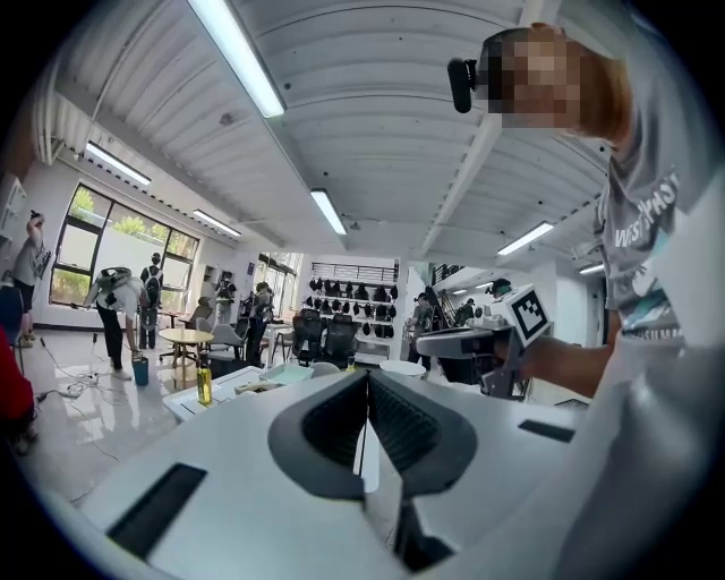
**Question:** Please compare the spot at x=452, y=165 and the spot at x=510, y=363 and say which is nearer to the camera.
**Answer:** the spot at x=510, y=363

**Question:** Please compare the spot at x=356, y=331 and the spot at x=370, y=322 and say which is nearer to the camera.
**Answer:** the spot at x=356, y=331

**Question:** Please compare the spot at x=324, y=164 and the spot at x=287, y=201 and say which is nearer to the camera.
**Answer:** the spot at x=324, y=164

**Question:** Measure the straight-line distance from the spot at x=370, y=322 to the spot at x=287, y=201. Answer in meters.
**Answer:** about 2.83 meters

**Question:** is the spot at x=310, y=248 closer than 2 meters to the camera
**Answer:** no

